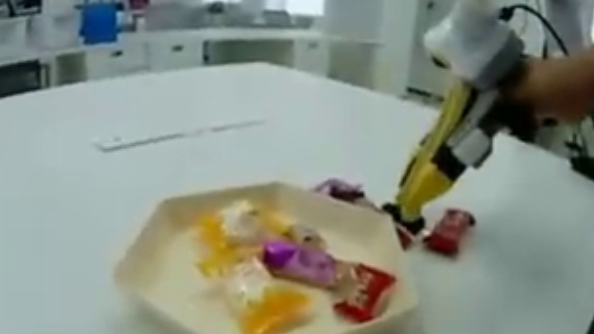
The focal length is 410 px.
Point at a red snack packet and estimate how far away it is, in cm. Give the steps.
Pixel: (360, 303)
Endpoints: (341, 287), (387, 302)
Size in pixels = √((387 − 341)² + (302 − 287)²) = 48 px
Physical size ≈ 3.4 cm
Depth = focal length × physical size / size in pixels = 410 × 3.4 / 48 = 29.0 cm
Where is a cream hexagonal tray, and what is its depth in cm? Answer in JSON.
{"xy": [157, 270], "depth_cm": 30.3}
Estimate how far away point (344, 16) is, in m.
4.131
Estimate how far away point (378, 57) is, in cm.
392.2
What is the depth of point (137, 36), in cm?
234.1
